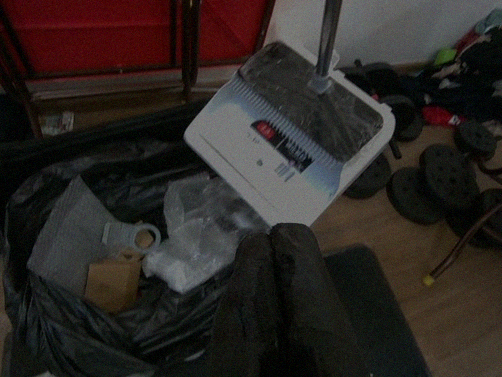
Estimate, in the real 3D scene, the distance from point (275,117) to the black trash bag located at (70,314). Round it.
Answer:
44 centimeters
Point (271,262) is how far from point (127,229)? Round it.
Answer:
64 centimeters
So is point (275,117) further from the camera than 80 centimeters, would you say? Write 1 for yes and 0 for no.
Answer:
0
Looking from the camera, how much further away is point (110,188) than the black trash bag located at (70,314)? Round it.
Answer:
13 centimeters
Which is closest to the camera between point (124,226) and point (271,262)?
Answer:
Point (271,262)
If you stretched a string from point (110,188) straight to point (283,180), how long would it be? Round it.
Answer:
35 centimeters
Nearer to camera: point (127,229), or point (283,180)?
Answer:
Point (283,180)
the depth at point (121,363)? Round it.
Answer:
51 centimeters
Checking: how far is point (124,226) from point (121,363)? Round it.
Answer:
25 centimeters
